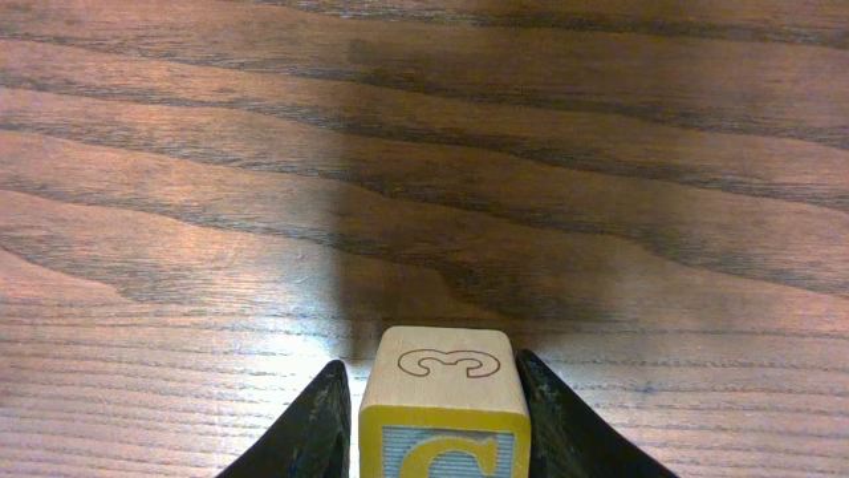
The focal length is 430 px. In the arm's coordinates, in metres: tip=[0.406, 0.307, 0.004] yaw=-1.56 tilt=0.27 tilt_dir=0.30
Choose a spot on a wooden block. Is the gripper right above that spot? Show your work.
Wooden block: at (445, 389)
Spot straight below the gripper: (419, 395)
Offset right in the picture ≈ 0.006 m
Offset up in the picture ≈ 0.010 m
Picture right, in the arm's axes = (cos(yaw), sin(yaw)) = (cos(-1.56), sin(-1.56)) = (0.011, -1.000)
Picture up, in the arm's axes = (-sin(yaw), cos(yaw)) = (1.000, 0.011)
Move = offset right * picture right + offset up * picture up = 0.006 * (0.011, -1.000) + 0.010 * (1.000, 0.011) = (0.010, -0.006) m
Goal = tip + move = (0.406, 0.307) + (0.010, -0.006) = (0.416, 0.301) m
Distance to move = sqrt(0.010^2 + (-0.006)^2) = 0.012 m
Lined up (within 0.02 m)? 0.012 < 0.02, so yes
